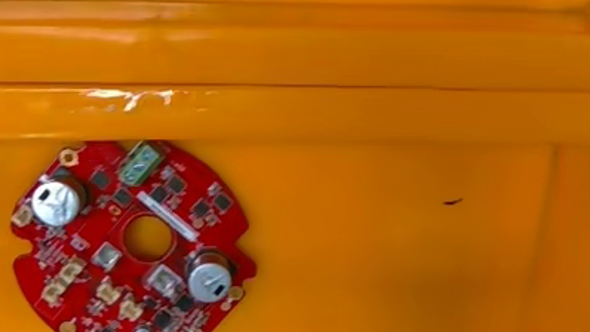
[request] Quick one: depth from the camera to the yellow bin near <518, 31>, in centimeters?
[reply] 15.6 cm
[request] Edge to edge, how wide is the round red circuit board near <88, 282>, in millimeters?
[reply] 92 mm
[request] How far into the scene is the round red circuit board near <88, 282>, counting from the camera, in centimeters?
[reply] 23.3 cm
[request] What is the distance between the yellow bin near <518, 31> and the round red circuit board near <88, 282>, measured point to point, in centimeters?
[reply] 17.8 cm
